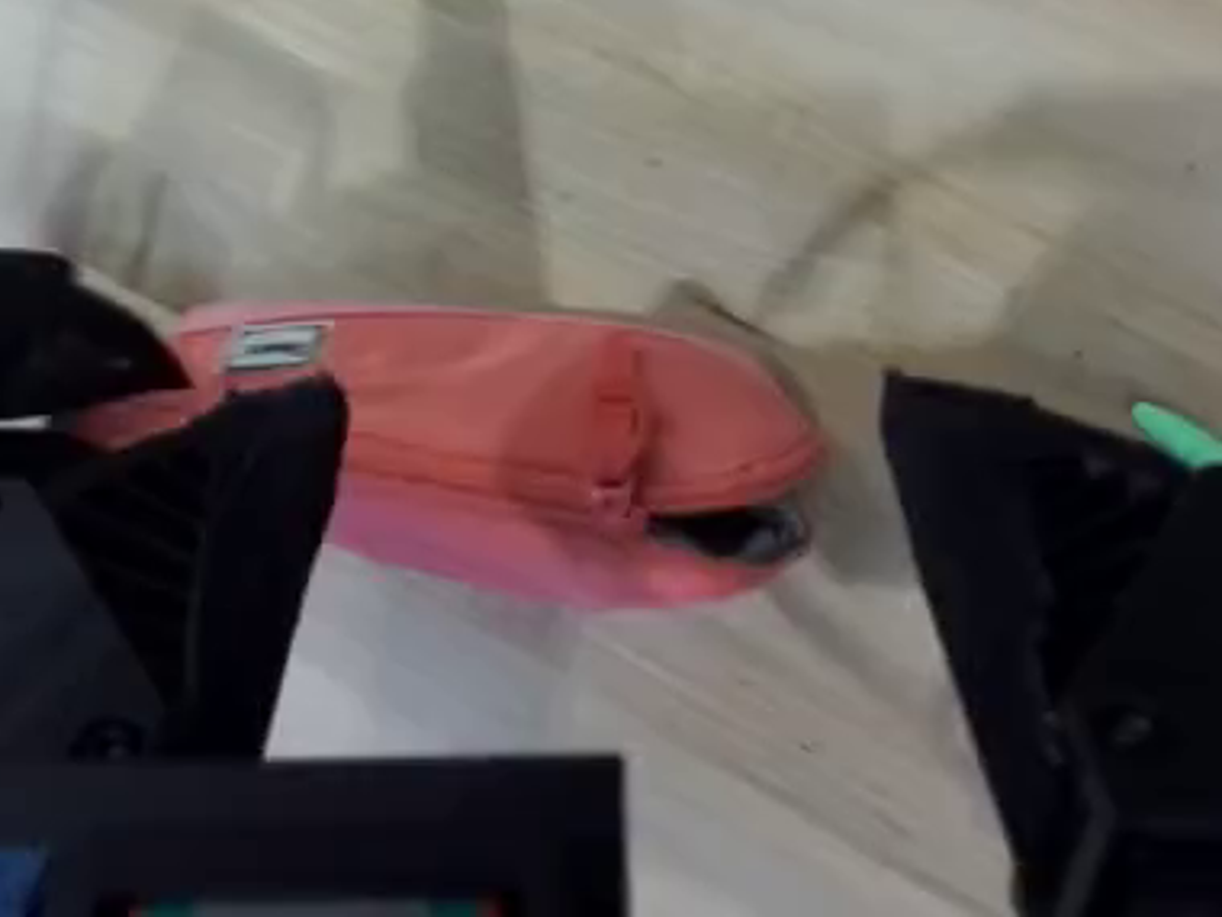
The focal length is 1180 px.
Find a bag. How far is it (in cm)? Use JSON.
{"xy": [580, 452], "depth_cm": 30.5}
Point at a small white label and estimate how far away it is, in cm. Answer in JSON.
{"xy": [265, 349], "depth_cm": 36.5}
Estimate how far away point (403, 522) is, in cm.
31.9
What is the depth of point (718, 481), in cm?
29.8
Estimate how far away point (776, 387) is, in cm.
33.6
